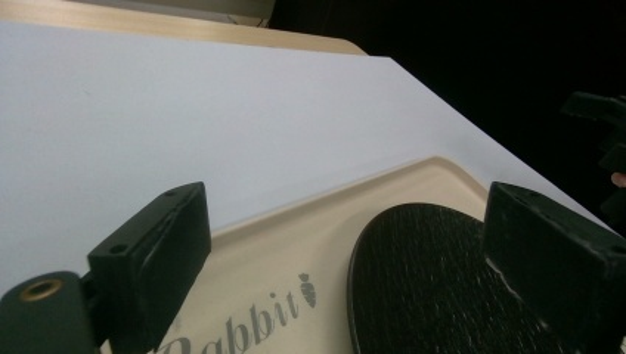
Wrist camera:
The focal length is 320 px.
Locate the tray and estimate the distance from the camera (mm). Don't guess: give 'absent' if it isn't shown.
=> (296, 236), 206 mm
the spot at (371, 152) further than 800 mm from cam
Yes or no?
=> no
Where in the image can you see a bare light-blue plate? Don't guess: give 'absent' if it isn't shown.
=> absent
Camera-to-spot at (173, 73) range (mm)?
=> Depth: 284 mm.
